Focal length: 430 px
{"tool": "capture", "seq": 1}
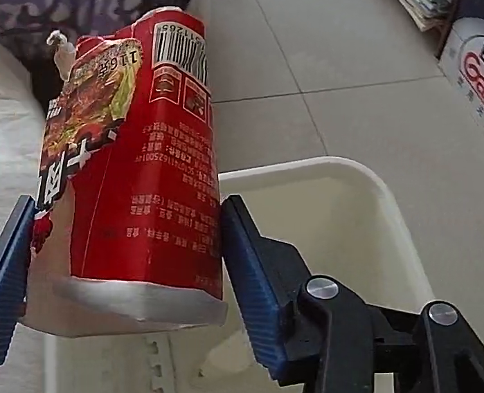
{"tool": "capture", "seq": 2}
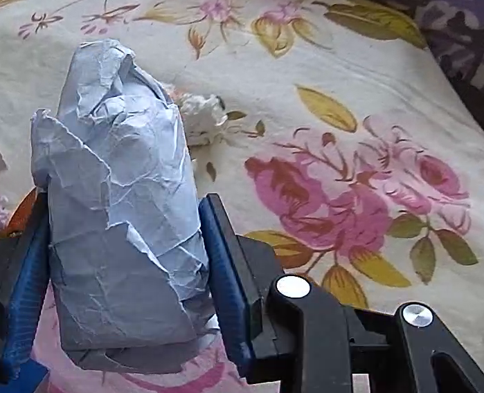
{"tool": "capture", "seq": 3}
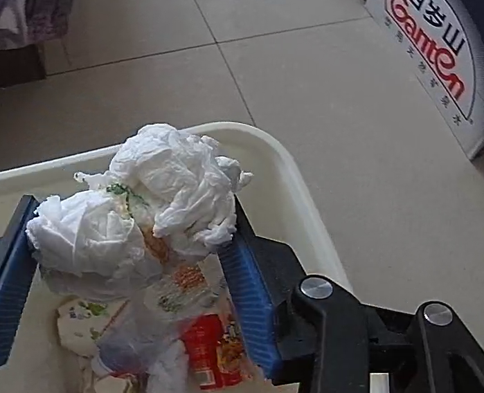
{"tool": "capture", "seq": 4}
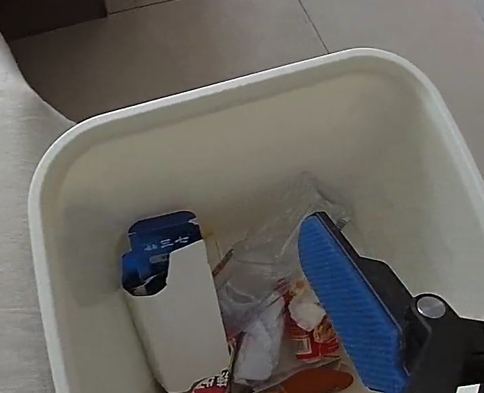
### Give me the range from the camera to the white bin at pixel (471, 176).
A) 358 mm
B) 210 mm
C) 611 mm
B

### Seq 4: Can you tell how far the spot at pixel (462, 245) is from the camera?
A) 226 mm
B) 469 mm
A

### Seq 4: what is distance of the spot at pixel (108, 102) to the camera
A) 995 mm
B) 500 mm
B

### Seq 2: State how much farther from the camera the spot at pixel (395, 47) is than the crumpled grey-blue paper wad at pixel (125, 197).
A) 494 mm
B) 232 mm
B

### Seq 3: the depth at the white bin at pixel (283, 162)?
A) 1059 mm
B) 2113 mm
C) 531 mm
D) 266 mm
D

